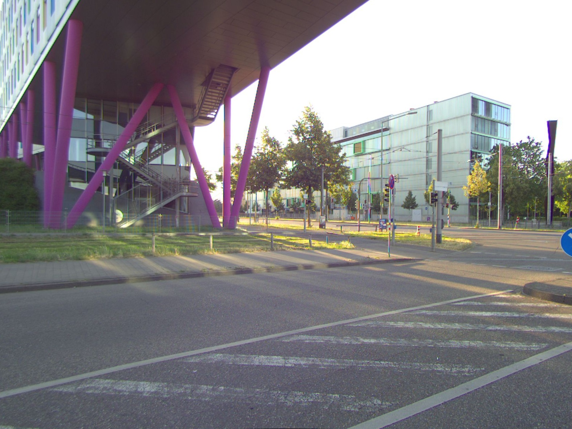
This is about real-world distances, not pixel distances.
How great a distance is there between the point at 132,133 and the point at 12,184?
417 inches

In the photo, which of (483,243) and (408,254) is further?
(483,243)

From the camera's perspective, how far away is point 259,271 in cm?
997

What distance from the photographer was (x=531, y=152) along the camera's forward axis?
66.0m

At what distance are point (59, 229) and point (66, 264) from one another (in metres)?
15.4

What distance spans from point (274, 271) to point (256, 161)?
130 ft

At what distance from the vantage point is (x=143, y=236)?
67.6 feet

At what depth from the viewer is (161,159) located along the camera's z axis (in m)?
35.2

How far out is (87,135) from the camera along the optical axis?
1176 inches

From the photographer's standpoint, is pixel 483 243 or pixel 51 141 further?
pixel 51 141

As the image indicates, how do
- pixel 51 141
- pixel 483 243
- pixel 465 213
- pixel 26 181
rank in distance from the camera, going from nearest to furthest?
pixel 483 243 → pixel 51 141 → pixel 26 181 → pixel 465 213

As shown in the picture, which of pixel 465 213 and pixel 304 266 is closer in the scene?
pixel 304 266

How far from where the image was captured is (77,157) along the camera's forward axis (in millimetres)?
37248

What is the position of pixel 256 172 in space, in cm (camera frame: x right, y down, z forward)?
(-397, -543, 4773)

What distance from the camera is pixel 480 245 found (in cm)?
1871

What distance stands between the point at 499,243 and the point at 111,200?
28819 mm

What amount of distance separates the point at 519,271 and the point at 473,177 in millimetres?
33721

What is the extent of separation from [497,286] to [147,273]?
8.32 metres

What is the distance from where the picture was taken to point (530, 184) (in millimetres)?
64489

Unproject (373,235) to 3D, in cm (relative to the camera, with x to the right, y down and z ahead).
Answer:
(595, 141, 2399)

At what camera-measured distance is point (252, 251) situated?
13.3 m

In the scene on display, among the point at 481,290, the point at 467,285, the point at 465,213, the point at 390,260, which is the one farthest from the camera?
the point at 465,213

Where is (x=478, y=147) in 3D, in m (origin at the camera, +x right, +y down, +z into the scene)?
(41.24, -13.84, 75.26)
